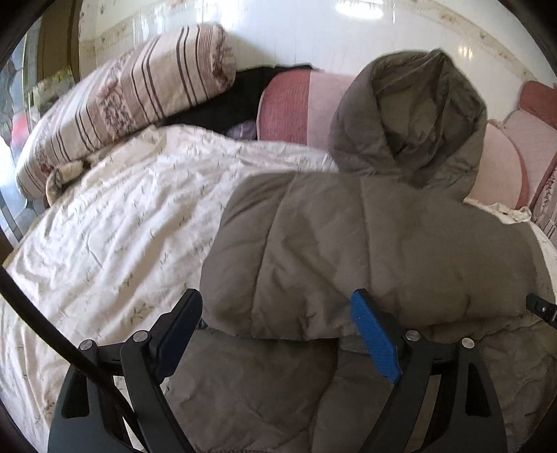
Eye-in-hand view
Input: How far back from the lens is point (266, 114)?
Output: Around 39.2 centimeters.
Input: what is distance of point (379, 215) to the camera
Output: Around 15.6 centimeters.
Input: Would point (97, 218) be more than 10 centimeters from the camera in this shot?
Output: Yes.
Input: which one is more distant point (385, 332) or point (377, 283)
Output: Point (377, 283).
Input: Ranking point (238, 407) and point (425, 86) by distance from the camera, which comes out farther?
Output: Point (425, 86).
